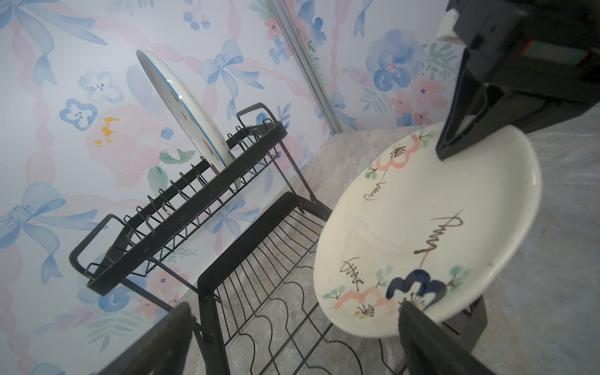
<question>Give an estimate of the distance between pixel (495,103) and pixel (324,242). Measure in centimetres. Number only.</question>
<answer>18.4</answer>
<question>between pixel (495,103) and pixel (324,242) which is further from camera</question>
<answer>pixel (324,242)</answer>
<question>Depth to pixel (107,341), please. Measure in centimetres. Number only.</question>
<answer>53.8</answer>
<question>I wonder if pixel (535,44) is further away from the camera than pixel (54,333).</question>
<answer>no</answer>
